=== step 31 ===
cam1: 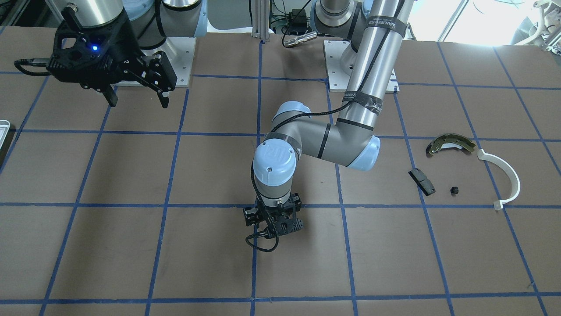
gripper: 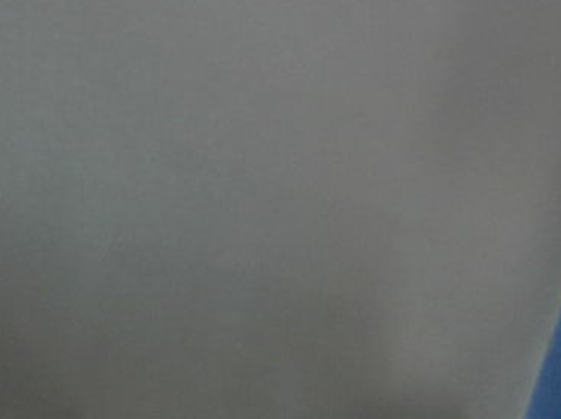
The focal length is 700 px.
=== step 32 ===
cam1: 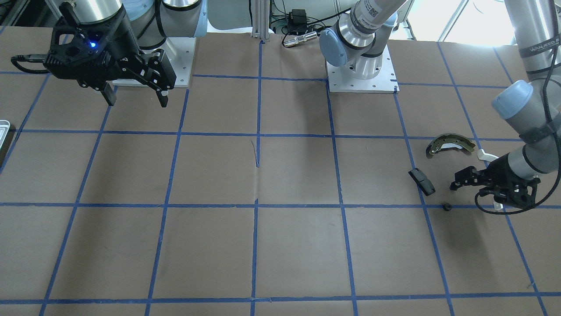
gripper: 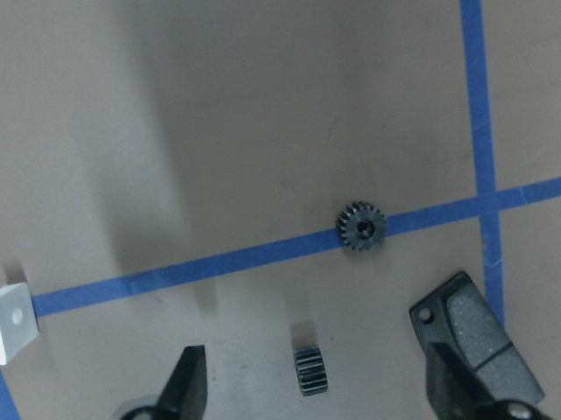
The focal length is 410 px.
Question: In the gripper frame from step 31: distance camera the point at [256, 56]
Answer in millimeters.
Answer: About 152 millimeters.

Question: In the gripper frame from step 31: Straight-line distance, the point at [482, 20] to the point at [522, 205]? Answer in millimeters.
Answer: About 40 millimeters, straight-line.

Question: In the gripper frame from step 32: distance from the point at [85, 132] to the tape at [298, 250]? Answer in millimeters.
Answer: 104 millimeters

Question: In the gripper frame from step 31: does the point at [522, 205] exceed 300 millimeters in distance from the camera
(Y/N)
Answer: N

